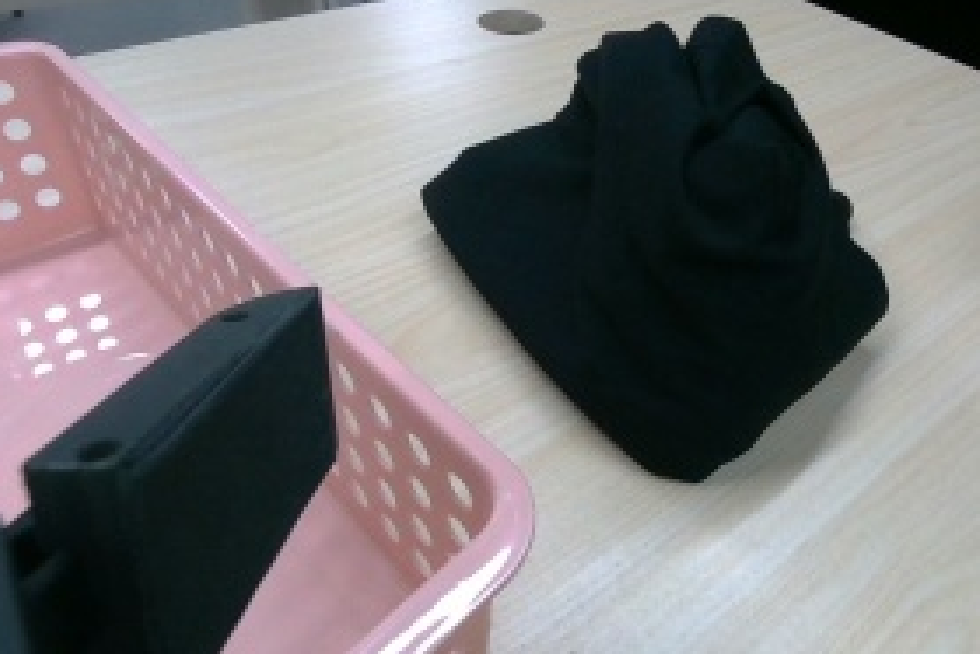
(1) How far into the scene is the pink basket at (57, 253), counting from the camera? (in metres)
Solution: roughly 0.319 metres
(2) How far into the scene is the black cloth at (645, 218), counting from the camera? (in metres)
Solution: roughly 0.238 metres
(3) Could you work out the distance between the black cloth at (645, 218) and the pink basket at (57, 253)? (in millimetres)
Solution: roughly 258 millimetres
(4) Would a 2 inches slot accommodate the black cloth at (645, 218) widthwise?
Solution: no
